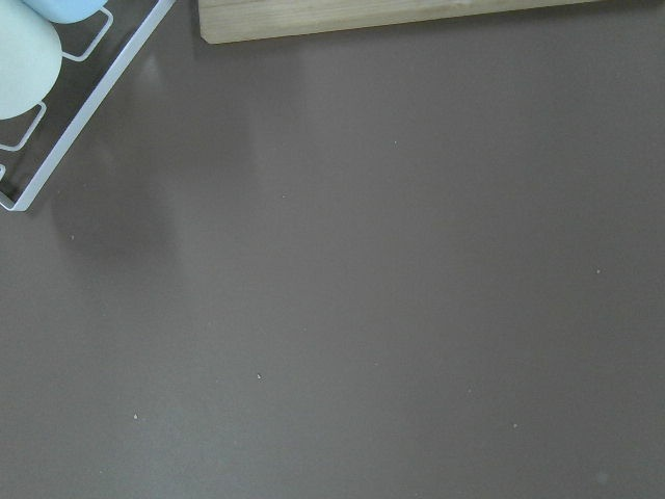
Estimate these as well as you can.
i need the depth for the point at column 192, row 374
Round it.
38cm.
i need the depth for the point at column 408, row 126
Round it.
35cm.
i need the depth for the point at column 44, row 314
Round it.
39cm.
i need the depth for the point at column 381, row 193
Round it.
35cm.
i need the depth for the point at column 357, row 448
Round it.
37cm.
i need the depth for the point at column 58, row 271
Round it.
39cm.
